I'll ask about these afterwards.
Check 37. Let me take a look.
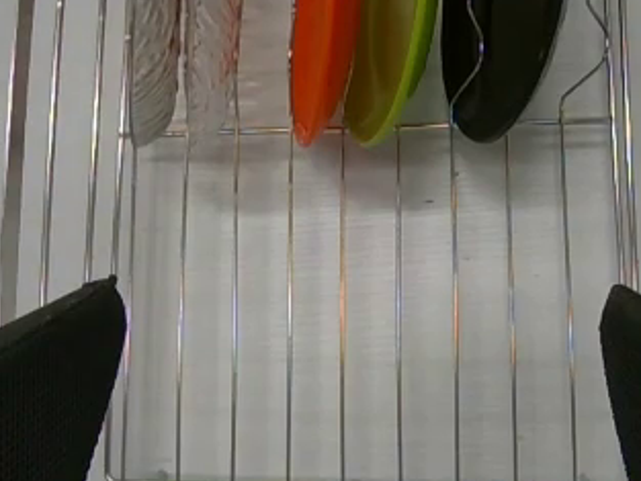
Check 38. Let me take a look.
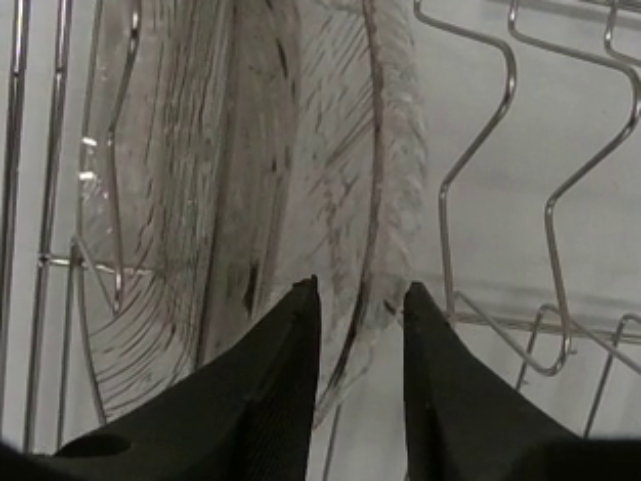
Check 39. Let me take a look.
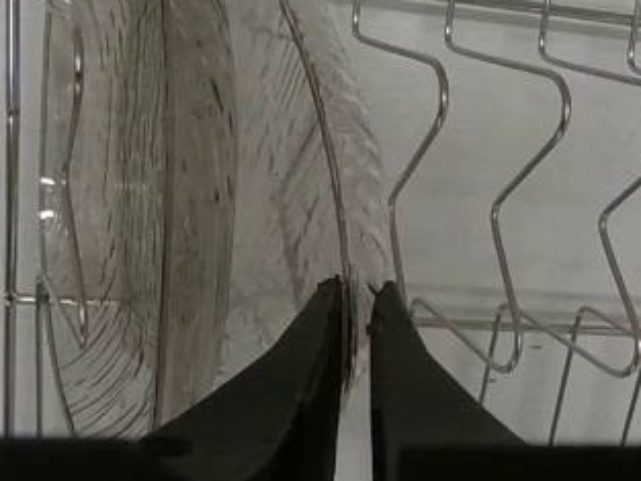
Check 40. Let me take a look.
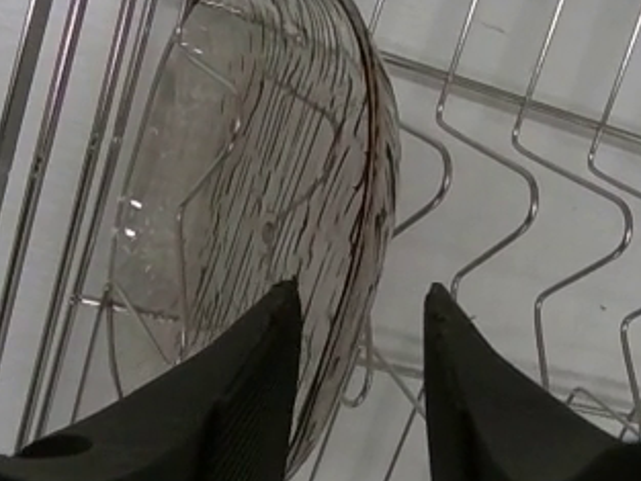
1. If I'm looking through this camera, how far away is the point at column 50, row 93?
28.2 cm.
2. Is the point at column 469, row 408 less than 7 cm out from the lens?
Nope.
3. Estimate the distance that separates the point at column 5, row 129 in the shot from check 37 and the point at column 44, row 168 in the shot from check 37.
3.7 cm.
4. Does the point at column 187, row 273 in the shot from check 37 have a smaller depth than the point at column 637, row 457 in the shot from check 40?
Nope.
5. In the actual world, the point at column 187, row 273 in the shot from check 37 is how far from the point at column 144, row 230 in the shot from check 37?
3.8 cm.
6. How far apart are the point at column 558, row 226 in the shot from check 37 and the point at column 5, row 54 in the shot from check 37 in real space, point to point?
35.8 cm.
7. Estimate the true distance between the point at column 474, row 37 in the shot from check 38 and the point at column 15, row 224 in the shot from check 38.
16.7 cm.
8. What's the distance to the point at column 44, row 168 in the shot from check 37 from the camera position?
50.6 cm.
